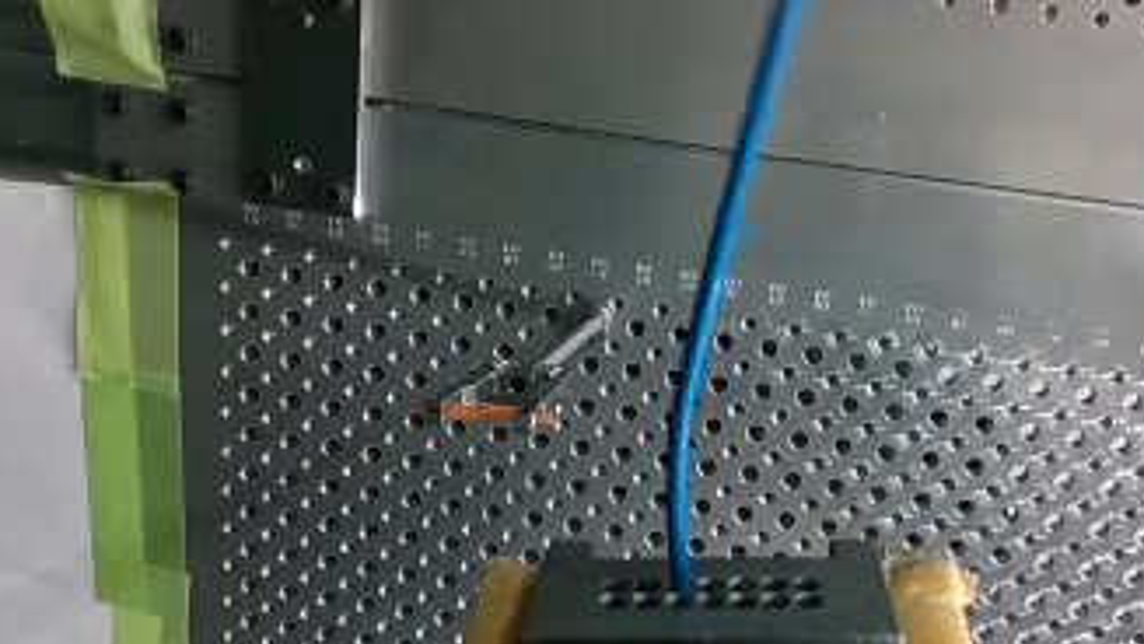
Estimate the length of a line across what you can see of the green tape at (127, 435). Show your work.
Physical size ≈ 4.8 cm
Edges: (92, 508), (183, 505)
Size in pixels = √((183 − 92)² + (508 − 505)²) = 91 px
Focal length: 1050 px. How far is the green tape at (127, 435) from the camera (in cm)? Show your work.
Distance = focal length × physical size ÷ size in pixels = 1050 × 4.8 ÷ 91 = 55.4 cm
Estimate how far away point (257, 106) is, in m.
0.457
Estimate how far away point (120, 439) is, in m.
0.515
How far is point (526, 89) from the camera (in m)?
0.447
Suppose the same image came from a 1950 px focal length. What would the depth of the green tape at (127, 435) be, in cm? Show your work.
Distance = focal length × physical size ÷ size in pixels = 1950 × 4.8 ÷ 91 = 102.9 cm
